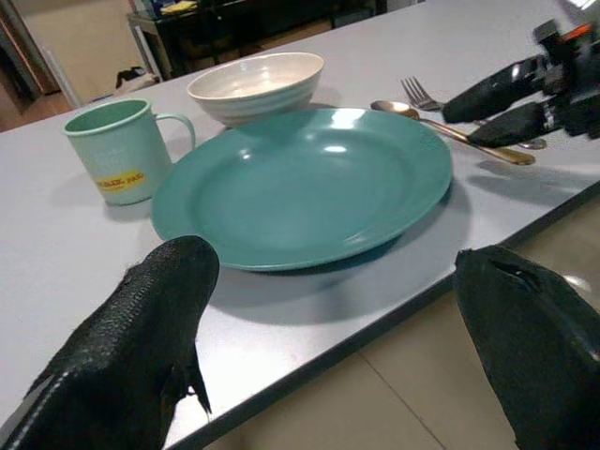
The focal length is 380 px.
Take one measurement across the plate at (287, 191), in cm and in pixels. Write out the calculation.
Actual size ≈ 21.3 cm
Opposite edges: (153, 221), (450, 157)
Apparent size = √((450 − 153)² + (221 − 157)²) = 304 px
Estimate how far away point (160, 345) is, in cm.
6.7
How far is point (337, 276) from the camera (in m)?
0.240
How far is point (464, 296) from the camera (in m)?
0.093
